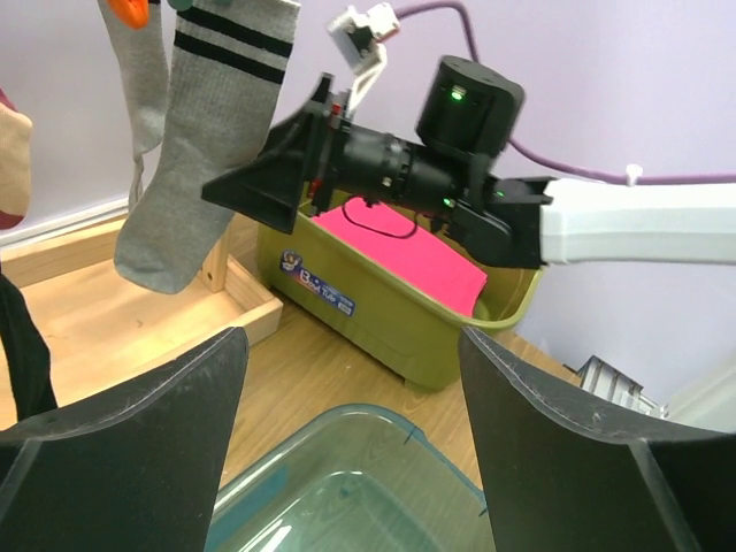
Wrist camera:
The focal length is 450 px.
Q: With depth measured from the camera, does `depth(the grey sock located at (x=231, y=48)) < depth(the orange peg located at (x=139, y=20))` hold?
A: No.
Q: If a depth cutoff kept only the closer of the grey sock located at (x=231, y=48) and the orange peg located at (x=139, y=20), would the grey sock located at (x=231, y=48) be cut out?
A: Yes.
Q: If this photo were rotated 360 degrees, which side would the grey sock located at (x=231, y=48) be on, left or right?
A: Left.
